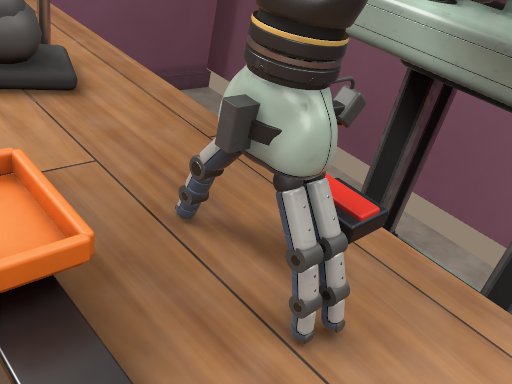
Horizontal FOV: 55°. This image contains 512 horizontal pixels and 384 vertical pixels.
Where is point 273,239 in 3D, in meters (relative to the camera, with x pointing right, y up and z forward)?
(0.015, -0.042, 0.426)

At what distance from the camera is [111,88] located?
0.625 meters

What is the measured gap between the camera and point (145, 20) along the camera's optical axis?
7.408 ft

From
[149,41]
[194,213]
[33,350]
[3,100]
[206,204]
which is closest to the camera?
[33,350]

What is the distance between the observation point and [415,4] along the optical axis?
0.737 m

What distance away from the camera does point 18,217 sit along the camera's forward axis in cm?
29.5

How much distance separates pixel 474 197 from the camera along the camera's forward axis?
6.380ft

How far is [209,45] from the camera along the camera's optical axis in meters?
2.595

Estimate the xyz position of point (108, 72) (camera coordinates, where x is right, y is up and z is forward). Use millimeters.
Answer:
(-202, 164, 668)

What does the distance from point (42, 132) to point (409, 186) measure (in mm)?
927

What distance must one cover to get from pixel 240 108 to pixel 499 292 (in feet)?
3.090

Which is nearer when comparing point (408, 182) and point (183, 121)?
point (183, 121)

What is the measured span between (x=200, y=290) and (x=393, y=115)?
0.857 m

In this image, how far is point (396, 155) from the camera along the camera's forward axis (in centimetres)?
111.9

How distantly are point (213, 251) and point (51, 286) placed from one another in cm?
13.8

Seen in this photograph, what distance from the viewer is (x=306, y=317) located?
0.320 m

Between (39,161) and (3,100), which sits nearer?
(39,161)

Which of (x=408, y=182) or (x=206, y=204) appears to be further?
(x=408, y=182)

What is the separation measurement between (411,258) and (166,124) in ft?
1.020

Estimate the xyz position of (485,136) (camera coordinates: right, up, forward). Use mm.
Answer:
(876, 212, 1858)

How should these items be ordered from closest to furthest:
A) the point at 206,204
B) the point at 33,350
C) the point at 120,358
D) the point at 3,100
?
the point at 33,350 < the point at 120,358 < the point at 206,204 < the point at 3,100

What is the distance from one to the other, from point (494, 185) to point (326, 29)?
183.8 centimetres

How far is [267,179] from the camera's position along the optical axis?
512mm
